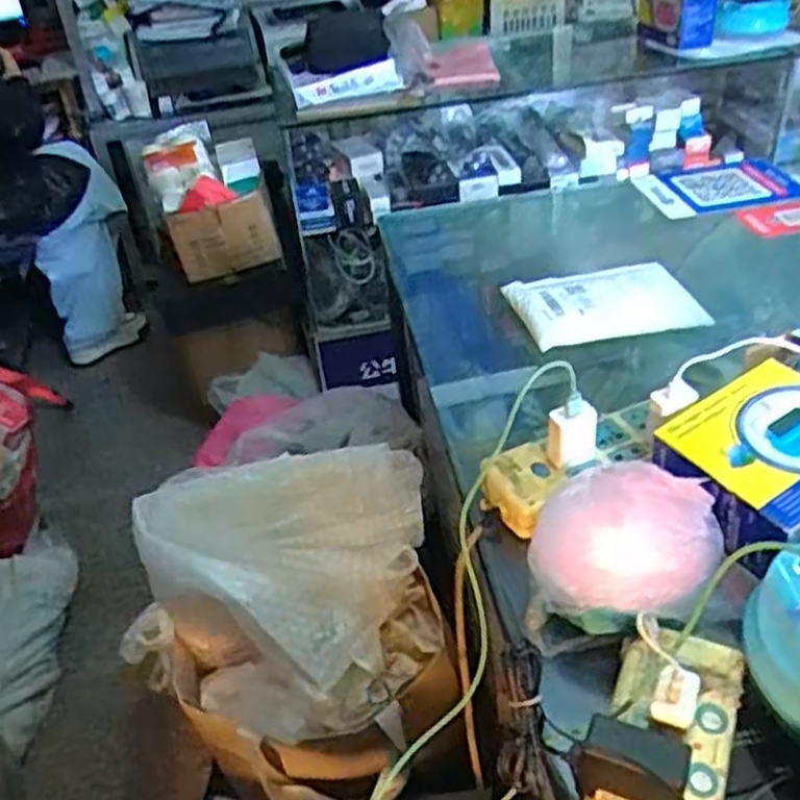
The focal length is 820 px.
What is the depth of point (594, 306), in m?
0.923
